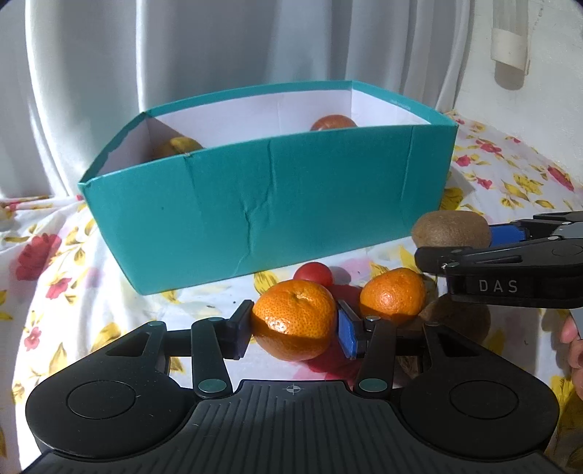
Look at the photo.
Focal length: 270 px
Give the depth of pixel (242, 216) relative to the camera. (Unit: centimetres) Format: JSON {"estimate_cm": 17.5}
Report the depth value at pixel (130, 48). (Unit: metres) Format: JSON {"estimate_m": 0.237}
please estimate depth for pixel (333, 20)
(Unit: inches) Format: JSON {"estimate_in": 13.2}
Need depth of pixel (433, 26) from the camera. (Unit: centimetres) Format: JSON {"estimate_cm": 39.3}
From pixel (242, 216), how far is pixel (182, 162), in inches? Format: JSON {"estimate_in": 2.1}
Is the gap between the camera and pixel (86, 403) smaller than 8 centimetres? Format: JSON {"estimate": true}
